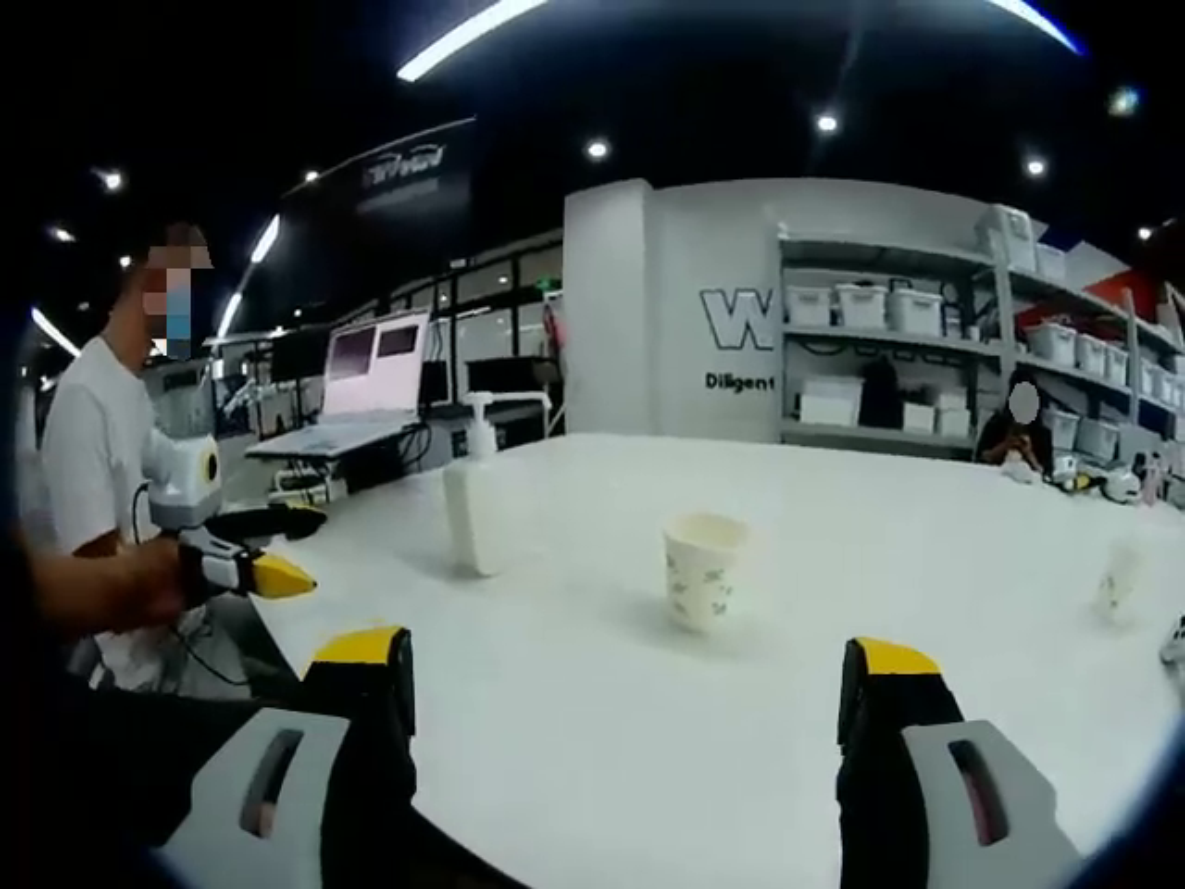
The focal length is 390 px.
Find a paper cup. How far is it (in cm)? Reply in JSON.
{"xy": [702, 571], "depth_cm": 27.6}
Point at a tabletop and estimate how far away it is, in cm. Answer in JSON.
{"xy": [889, 575], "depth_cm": 33.5}
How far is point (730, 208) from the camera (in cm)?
263.6
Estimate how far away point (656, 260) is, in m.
2.95
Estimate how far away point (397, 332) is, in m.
0.74
